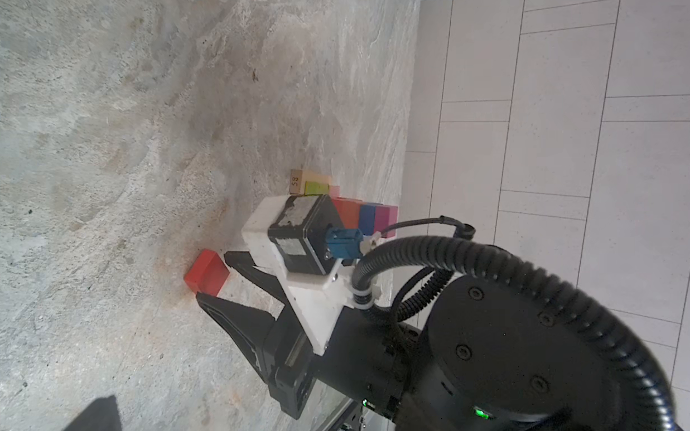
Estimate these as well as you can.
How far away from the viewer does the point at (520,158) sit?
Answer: 0.806 m.
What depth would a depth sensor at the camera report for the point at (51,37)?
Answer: 0.167 m.
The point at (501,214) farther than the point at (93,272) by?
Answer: 0.617 m.
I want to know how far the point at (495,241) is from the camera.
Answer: 0.831 m.
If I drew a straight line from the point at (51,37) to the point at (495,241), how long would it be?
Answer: 0.807 m.
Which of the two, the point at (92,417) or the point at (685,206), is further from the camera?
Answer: The point at (685,206).
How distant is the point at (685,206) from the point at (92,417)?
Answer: 0.871 m.
